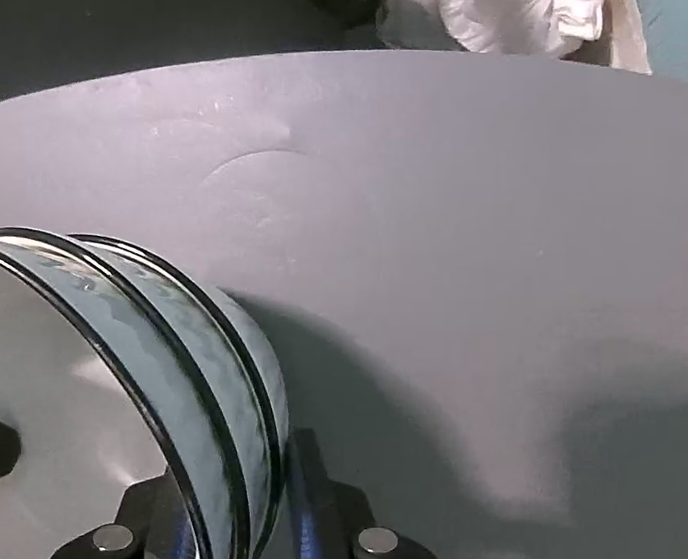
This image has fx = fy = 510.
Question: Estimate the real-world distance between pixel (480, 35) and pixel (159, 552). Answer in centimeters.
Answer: 55.8 cm or so.

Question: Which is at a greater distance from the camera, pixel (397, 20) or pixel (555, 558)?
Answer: Probably pixel (397, 20).

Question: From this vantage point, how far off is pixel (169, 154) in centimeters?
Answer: Around 16.4 cm.

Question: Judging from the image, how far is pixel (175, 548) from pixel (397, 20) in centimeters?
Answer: roughly 60.8 cm

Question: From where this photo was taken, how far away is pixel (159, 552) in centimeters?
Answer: It's roughly 6.6 cm from the lens.

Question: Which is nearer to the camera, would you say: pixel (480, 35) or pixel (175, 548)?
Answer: Going with pixel (175, 548).

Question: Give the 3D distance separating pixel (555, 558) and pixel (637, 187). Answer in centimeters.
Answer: Best guess: 12.6 cm.

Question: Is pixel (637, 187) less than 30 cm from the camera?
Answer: yes

